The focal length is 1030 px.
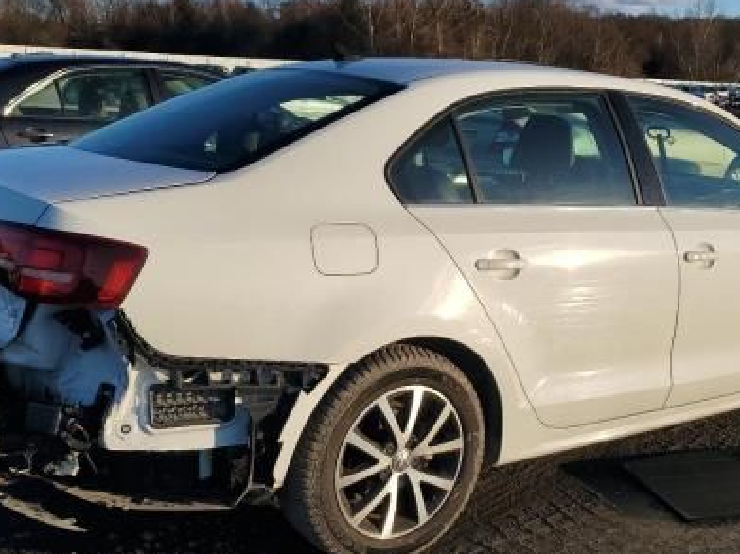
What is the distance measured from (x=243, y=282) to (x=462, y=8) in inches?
1520

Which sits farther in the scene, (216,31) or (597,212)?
(216,31)

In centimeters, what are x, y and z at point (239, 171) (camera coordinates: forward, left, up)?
(321, 40, 32)

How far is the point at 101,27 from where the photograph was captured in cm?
6898

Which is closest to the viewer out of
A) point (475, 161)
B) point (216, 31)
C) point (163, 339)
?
point (163, 339)

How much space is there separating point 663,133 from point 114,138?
2172mm

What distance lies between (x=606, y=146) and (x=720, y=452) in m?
1.51

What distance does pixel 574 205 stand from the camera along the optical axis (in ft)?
12.5

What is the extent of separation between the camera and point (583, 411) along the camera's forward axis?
3775 millimetres

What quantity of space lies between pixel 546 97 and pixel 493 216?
671 mm

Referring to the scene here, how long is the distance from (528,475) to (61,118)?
179 inches

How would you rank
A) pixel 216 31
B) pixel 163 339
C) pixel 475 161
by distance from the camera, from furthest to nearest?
pixel 216 31 → pixel 475 161 → pixel 163 339

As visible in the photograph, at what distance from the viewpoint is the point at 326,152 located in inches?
131

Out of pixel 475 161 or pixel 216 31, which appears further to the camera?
pixel 216 31

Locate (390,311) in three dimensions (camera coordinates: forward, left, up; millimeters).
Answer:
(3188, -65, -105)

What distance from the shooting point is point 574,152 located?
396cm

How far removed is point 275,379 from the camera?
3073 mm

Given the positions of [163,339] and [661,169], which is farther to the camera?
[661,169]

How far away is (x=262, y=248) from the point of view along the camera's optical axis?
303cm

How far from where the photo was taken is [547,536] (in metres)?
3.65

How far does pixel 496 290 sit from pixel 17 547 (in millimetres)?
1797

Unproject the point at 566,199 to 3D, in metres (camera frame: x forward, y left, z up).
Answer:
(3.83, -0.74, 0.29)

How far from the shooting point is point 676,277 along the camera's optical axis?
3.95 m
